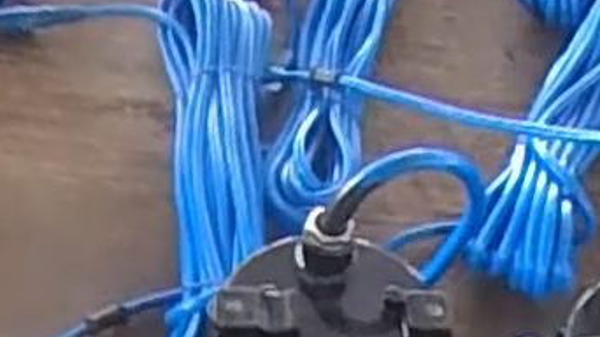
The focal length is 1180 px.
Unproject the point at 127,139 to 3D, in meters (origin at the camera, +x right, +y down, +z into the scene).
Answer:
(-0.116, -0.019, 0.787)

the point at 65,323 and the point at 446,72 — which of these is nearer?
the point at 65,323

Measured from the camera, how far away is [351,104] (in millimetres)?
746

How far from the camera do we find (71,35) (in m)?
0.818

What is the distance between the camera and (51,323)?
0.674 metres

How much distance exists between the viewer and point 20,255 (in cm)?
71.6

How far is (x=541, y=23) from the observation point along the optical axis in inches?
34.28

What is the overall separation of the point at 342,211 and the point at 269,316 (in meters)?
0.046

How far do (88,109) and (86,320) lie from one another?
17.6cm

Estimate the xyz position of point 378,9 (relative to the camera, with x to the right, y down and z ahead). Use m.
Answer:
(0.054, -0.110, 0.811)

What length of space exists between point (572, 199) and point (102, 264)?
0.283 metres

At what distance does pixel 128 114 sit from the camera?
2.623ft

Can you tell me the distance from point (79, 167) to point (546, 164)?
294 mm

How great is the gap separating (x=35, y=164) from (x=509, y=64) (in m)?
0.338

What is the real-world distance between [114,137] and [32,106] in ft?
0.199

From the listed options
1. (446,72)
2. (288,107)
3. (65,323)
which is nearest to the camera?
(65,323)

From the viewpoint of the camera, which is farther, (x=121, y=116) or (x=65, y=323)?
(x=121, y=116)

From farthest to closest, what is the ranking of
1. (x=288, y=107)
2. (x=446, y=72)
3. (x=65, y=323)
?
(x=446, y=72) → (x=288, y=107) → (x=65, y=323)

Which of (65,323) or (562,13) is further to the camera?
(562,13)

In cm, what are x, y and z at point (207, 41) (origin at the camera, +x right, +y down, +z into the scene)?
(-6.2, -8.6, 79.2)

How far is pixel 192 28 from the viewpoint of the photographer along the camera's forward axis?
0.802 meters

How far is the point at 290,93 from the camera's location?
764 mm

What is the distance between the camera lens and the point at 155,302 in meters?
0.685
